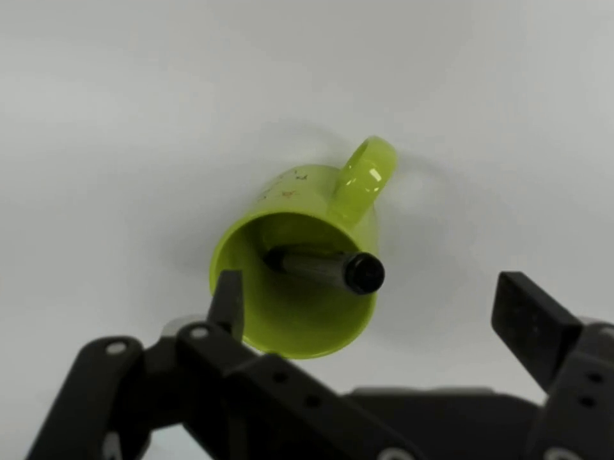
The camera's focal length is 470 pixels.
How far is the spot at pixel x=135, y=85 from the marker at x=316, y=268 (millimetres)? 178 mm.
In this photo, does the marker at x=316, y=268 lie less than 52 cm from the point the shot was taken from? Yes.
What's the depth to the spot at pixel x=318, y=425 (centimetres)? 7.8 cm.
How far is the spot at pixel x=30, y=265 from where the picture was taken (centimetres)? 38.0 cm.
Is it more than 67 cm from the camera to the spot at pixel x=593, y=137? No.
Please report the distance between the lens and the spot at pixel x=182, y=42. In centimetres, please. 29.5 cm.
